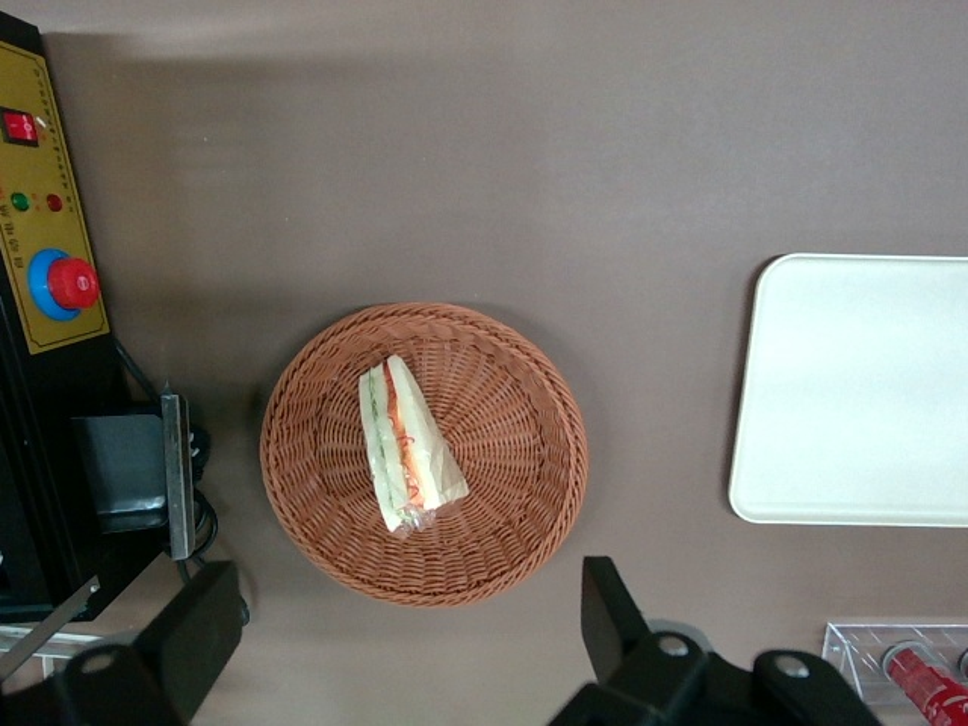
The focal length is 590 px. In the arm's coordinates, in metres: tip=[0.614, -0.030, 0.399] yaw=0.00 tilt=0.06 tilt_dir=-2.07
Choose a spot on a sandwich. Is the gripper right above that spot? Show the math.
Sandwich: at (404, 443)
Where the gripper would land: (482, 343)
Error right in the picture ≈ -0.063 m
Error up in the picture ≈ -0.073 m
Picture right, in the arm's axes = (cos(yaw), sin(yaw)) = (cos(0.00), sin(0.00)) = (1.000, 0.000)
Picture up, in the arm's axes = (-sin(yaw), cos(yaw)) = (0.000, 1.000)
Move = error right · picture right + error up · picture up = -0.063 · (1.000, 0.000) + (-0.073) · (0.000, 1.000) = (-0.063, -0.073) m
Goal = tip + move = (0.614, -0.030) + (-0.063, -0.073) = (0.551, -0.103) m
Distance to move = √((-0.063)² + (-0.073)²) = 0.096 m
Lined up (within 0.02 m)? 0.096 ≥ 0.02, so no
